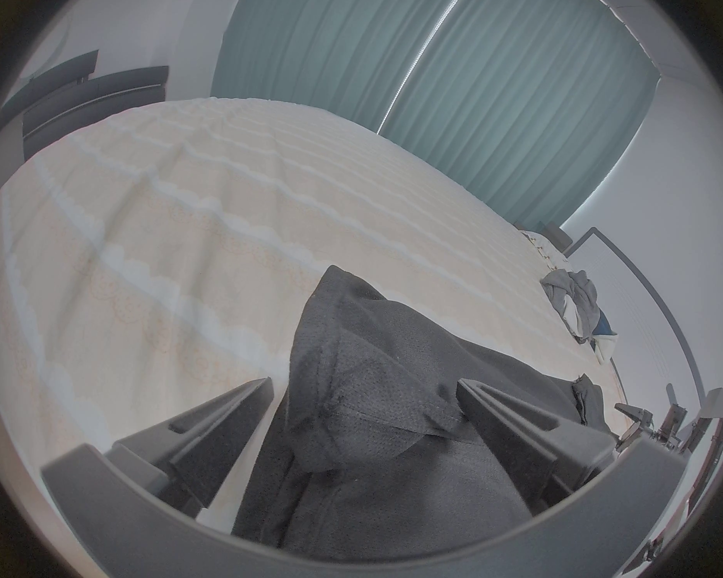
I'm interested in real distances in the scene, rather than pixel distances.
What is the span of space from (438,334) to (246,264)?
0.134m

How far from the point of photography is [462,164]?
1.224 meters

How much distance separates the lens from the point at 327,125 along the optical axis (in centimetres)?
54.0

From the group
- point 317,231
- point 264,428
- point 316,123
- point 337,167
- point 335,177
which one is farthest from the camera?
point 316,123

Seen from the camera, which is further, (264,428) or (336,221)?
(336,221)

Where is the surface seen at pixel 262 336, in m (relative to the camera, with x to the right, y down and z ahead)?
(-0.051, 0.024, 0.095)

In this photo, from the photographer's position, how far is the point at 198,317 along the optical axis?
0.274 feet

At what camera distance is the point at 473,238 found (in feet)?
1.224

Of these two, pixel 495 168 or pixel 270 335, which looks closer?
pixel 270 335

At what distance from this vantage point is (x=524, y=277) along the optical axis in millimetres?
419

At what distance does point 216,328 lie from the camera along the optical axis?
3.36 inches

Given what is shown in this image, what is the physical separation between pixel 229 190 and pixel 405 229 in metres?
0.200

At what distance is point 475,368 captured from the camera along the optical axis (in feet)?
0.434

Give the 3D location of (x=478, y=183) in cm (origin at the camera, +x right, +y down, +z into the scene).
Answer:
(89.0, -80.2, 128.0)

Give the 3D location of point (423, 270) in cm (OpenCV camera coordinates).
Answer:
(6.4, -1.9, 20.4)

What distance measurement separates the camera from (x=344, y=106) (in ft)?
3.646

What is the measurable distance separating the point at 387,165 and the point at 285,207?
1.302ft

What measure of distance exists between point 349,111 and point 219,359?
1669mm

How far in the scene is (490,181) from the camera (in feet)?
4.081

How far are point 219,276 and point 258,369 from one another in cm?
5.9

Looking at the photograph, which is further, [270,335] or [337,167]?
[337,167]

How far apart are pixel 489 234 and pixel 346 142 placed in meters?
0.466

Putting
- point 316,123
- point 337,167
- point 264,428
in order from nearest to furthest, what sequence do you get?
point 264,428
point 337,167
point 316,123
